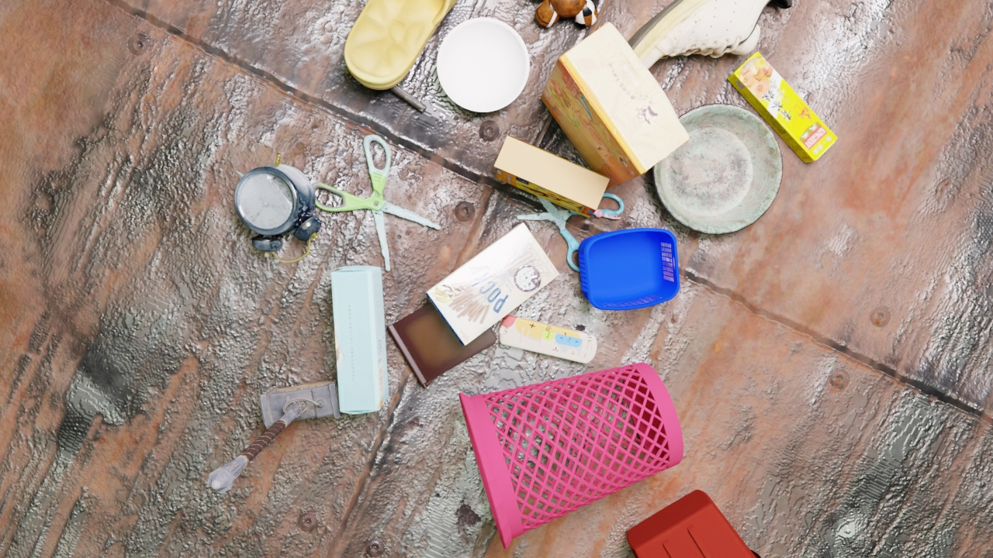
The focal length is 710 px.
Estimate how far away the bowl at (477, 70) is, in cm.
86.5
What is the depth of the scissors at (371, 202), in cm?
89.0
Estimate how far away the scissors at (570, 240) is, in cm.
89.8
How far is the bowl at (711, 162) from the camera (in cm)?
87.7
